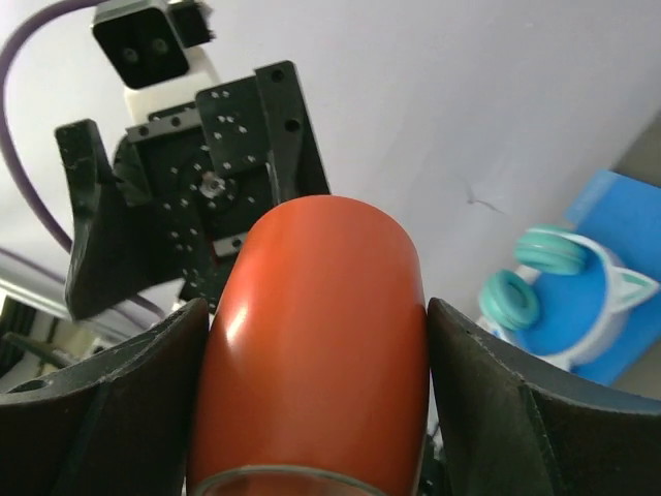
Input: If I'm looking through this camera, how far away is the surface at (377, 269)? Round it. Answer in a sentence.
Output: From where the picture was taken, the surface at (377, 269) is about 5 inches away.
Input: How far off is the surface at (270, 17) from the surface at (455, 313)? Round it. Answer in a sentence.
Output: The surface at (270, 17) lies at a distance from the surface at (455, 313) of about 23 inches.
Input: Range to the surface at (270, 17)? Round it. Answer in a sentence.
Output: From where the picture was taken, the surface at (270, 17) is about 23 inches away.
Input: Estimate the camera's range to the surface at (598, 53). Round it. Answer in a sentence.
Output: Judging by eye, the surface at (598, 53) is 23 inches from the camera.
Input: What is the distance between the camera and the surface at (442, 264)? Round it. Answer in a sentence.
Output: The camera is separated from the surface at (442, 264) by 29 inches.
